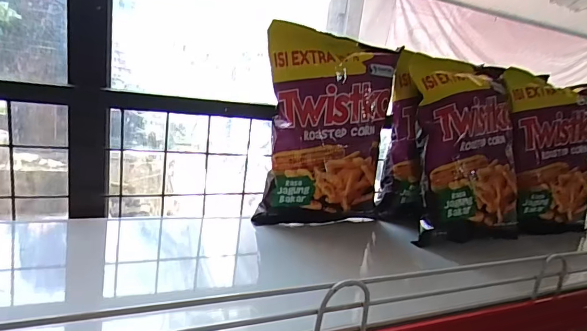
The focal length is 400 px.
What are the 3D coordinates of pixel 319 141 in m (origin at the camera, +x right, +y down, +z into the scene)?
(0.031, -0.028, 0.470)

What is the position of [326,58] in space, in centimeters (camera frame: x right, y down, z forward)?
(3.8, -12.2, 45.9)

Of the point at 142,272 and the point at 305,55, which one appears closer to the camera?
the point at 305,55

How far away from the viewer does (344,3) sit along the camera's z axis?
5.781 ft

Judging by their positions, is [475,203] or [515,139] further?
[515,139]

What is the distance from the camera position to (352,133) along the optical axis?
1.566 ft

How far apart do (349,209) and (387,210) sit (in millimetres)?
78

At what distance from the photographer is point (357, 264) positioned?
1.765 ft

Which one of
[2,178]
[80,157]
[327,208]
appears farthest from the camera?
[2,178]

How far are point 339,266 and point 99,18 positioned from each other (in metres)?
0.404

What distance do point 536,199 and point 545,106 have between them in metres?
0.129

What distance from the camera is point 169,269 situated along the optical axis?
0.520 meters

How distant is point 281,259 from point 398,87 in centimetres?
26.5

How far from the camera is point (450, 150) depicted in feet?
1.540

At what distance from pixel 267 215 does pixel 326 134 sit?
0.118m

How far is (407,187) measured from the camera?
54.0 cm

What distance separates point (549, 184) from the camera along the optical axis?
1.789 ft

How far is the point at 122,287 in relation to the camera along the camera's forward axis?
0.493 m

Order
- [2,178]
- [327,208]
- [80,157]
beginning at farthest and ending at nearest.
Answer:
[2,178]
[327,208]
[80,157]

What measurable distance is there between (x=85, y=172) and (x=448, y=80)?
0.431 metres

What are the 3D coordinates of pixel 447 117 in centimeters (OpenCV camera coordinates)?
(18.0, -5.7, 47.2)

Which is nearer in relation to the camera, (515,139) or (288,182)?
(288,182)

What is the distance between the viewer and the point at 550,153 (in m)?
0.555
